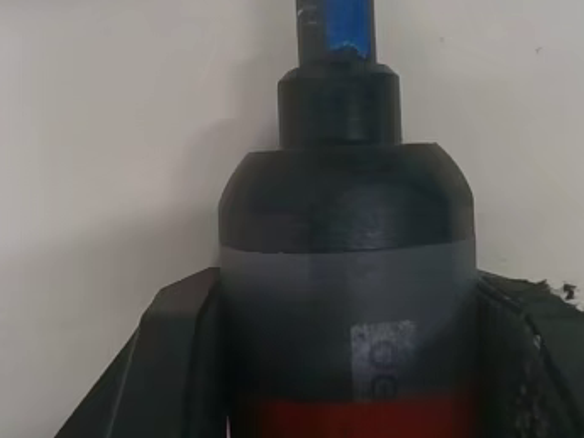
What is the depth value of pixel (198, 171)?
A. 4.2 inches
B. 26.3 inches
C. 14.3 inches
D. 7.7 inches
A
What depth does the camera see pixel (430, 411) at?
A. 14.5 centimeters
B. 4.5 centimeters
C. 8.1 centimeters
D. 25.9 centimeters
C
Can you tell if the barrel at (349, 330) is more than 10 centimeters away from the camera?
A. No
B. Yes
A
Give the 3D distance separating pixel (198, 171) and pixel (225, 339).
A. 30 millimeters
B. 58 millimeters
A
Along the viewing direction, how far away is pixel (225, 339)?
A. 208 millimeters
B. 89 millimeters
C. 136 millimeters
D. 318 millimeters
B
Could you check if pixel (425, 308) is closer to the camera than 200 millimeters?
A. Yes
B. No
A
